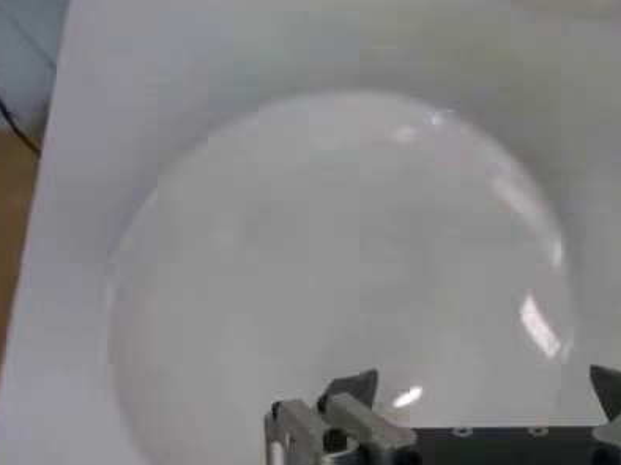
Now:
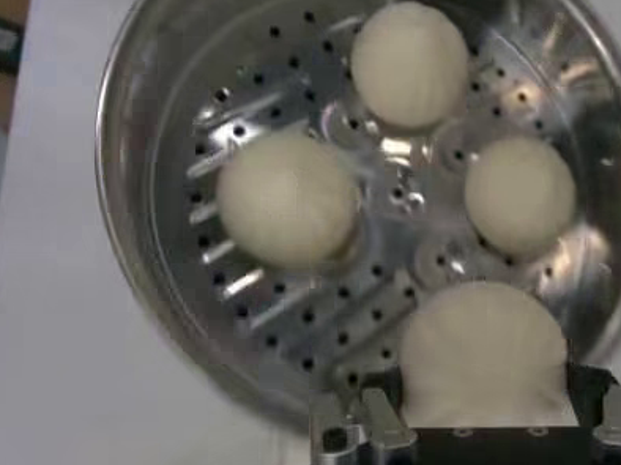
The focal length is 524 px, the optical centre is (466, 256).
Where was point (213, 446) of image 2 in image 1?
[364, 5]
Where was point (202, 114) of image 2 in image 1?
out of view
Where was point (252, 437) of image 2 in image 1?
[407, 10]
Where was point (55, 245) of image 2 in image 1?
out of view
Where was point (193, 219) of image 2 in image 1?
out of view
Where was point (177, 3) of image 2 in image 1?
out of view
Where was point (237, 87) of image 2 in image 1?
out of view
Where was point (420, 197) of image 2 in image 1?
out of view
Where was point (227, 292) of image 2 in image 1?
out of view
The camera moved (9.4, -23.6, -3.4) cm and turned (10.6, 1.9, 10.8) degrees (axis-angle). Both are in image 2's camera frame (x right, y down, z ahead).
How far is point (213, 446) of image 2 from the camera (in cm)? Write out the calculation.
Same point in image 1: (364, 5)
Lens distortion: small
With the camera's turn undone = (364, 5) rotated by (-10.6, -1.9, -10.8) degrees = (319, 137)
Shift in y = 137 − 446 = -309 px
Pixels from centre = 137 − 256 = -119 px
Depth = (focal length × move down − pixels from centre × move ahead) ÷ shift = (524 × (-23.6) − (-119) × (-3.4)) ÷ (-309) = (-12366.4 − 404.6) ÷ (-309) = -12771 ÷ (-309) = 41.3 cm
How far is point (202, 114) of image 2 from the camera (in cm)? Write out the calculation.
Same point in image 1: out of view, so can't triangulate
Estimated depth ≈ 30.3 cm
